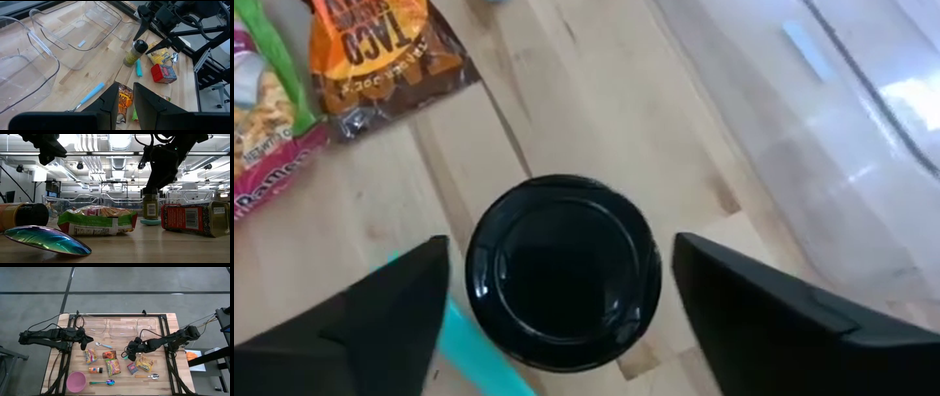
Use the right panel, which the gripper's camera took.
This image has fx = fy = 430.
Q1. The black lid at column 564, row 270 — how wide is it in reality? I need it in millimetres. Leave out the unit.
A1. 43

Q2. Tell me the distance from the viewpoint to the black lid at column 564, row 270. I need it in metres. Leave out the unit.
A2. 0.094

